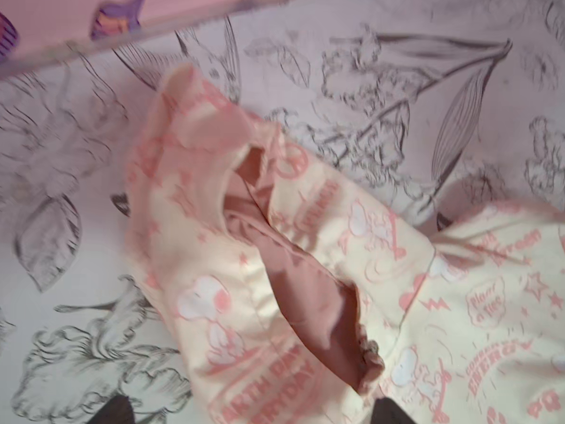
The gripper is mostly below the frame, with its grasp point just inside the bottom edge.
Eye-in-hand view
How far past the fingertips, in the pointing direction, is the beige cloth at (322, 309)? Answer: 11.3 cm
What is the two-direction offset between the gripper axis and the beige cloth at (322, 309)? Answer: 4.6 cm right; 5.6 cm down
